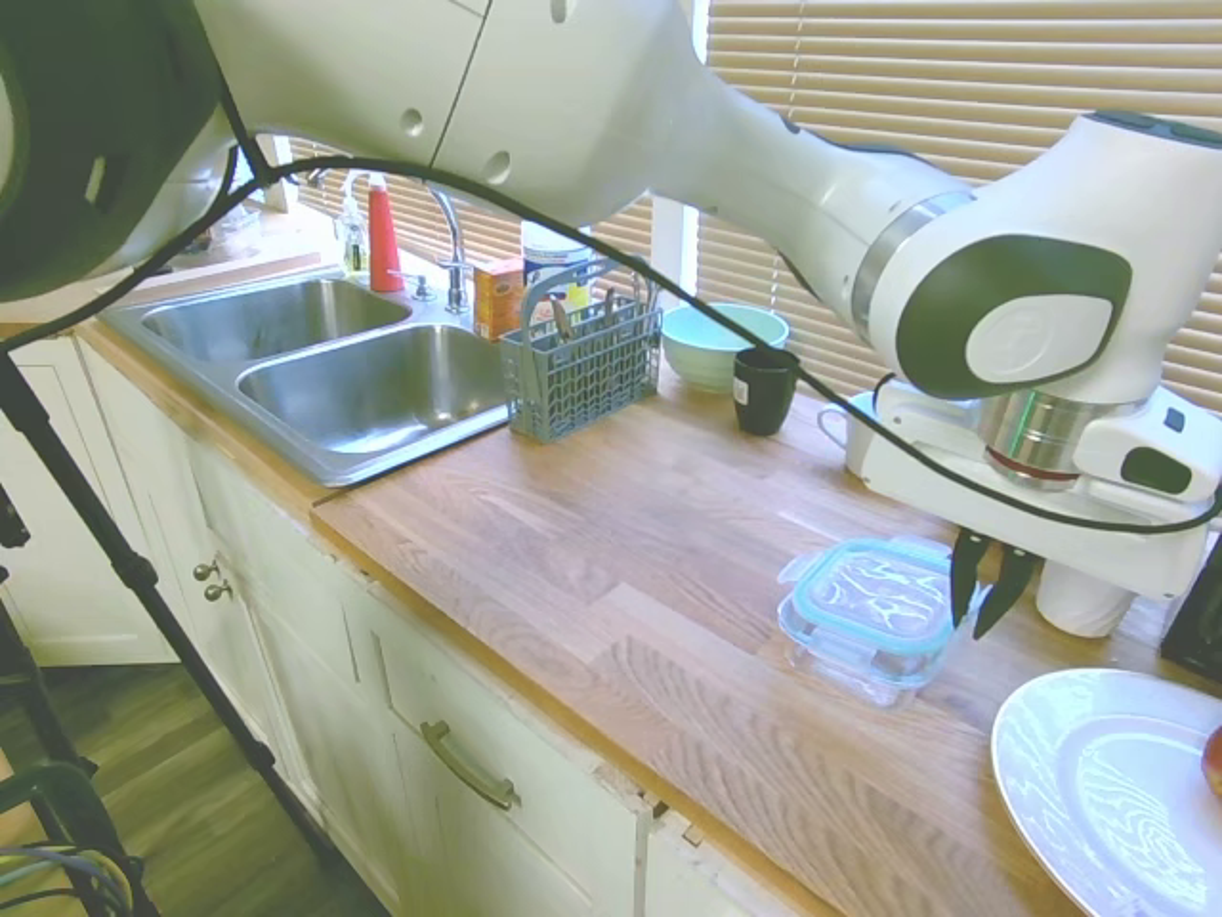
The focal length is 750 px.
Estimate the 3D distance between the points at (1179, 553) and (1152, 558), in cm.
1.4
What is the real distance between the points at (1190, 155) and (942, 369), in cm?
13.4
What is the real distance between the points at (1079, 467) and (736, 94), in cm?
27.2
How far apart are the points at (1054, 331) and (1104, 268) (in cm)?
3.2
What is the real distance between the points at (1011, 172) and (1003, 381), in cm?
9.9
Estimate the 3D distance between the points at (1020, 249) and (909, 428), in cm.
18.1
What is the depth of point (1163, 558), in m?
0.426
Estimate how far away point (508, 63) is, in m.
0.235
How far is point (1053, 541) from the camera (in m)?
0.463
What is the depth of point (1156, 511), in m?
0.417
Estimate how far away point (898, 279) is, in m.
0.352
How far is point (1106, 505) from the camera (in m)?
0.436
